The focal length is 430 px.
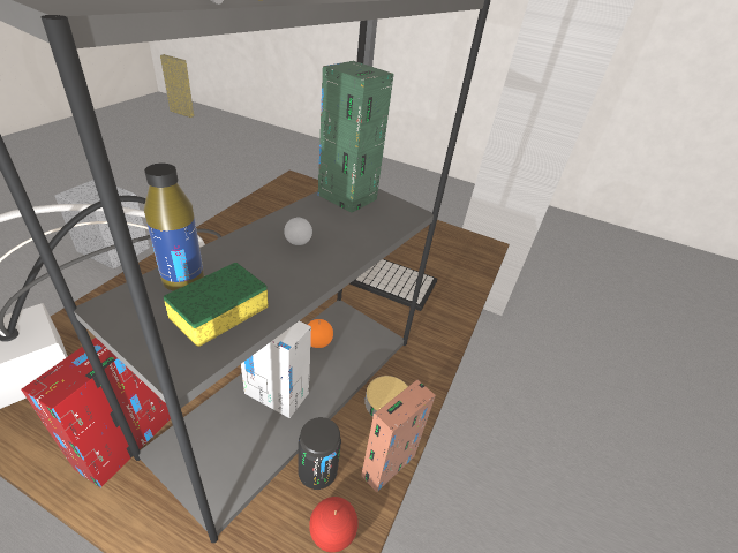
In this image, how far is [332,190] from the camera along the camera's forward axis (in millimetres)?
707

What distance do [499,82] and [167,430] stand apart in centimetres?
262.3

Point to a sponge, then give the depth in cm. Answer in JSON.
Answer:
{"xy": [216, 303], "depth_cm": 46.1}

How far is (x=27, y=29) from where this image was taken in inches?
8.94

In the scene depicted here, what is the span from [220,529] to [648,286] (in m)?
2.395

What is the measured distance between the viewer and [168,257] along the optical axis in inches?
19.13

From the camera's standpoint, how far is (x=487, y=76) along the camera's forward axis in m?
2.609

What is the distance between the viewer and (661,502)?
1.360 meters

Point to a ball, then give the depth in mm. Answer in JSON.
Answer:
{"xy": [298, 230], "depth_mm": 590}

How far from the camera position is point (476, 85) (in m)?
2.661

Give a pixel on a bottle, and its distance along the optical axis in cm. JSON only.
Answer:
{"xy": [172, 228], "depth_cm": 46.4}

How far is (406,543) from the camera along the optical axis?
1190 millimetres

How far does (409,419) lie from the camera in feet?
1.965

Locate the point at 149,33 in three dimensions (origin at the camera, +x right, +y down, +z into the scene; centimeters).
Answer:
(-12.3, -13.6, 24.1)

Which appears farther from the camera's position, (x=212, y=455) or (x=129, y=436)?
(x=212, y=455)

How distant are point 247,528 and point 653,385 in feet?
5.698

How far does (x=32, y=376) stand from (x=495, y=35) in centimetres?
268.0

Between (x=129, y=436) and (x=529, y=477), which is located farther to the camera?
(x=529, y=477)

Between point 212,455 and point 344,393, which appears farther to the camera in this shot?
point 344,393

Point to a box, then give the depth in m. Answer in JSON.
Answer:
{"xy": [352, 133], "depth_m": 0.627}

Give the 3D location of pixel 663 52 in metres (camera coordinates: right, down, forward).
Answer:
(1.516, -1.154, 2.207)
